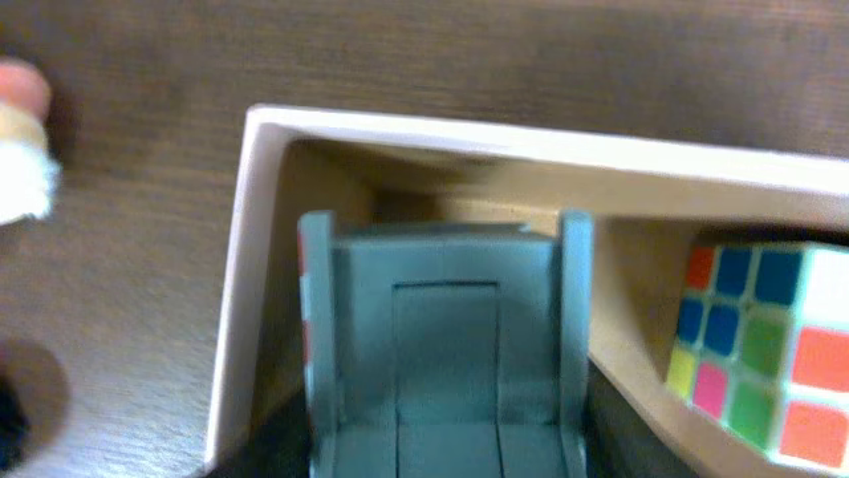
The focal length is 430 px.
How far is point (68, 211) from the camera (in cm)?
18.9
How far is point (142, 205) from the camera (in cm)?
18.5
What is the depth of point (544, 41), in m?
0.169
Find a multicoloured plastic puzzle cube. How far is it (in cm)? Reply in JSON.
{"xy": [759, 364], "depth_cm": 11.4}
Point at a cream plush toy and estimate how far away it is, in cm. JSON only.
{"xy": [28, 166], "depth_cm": 15.5}
